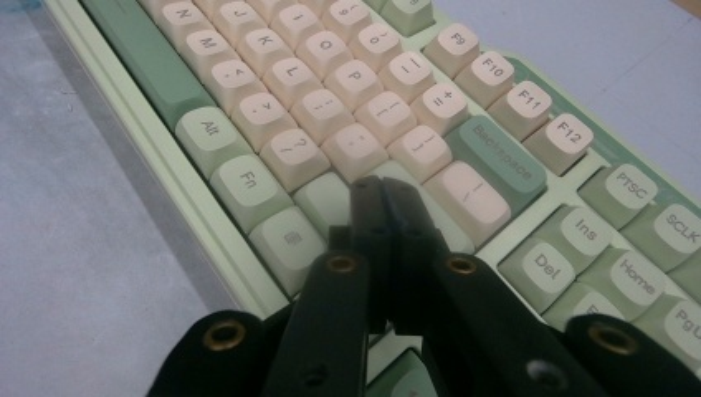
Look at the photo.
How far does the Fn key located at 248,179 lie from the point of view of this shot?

11.0 cm.

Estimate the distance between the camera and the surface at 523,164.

12.3 cm.

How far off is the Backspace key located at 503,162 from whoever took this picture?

12.3 cm.

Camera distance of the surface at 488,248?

11.6 cm.

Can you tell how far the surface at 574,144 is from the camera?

12.8 cm.

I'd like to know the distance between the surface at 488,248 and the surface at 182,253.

10.3 cm.

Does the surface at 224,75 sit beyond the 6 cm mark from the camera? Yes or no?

Yes.

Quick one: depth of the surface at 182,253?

12.4 cm.

